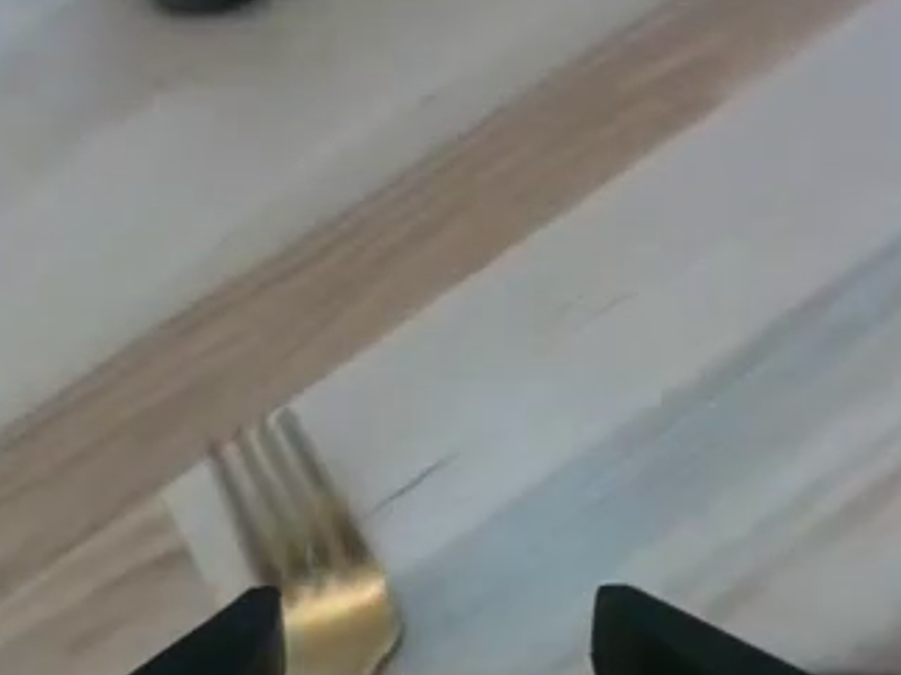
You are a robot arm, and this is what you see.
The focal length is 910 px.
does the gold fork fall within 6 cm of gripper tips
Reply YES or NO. NO
